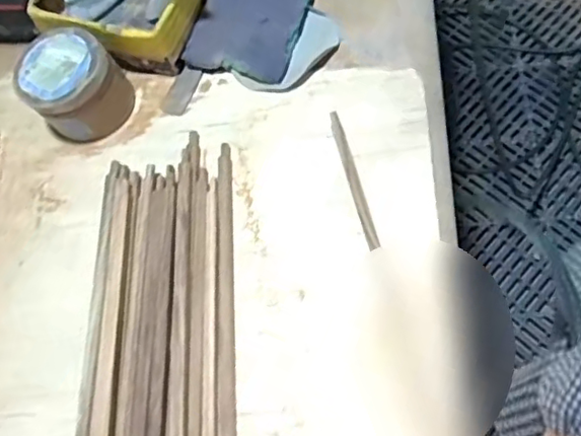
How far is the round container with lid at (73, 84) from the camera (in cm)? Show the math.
Opposite edges: (32, 41), (119, 128)
Actual size ≈ 11.7 cm
Size in the image = √((119 - 32)² + (128 - 41)²) = 123 px
Focal length ≈ 610 px
Depth = focal length · actual size / size in the image = 610 · 11.7 / 123 = 58.0 cm
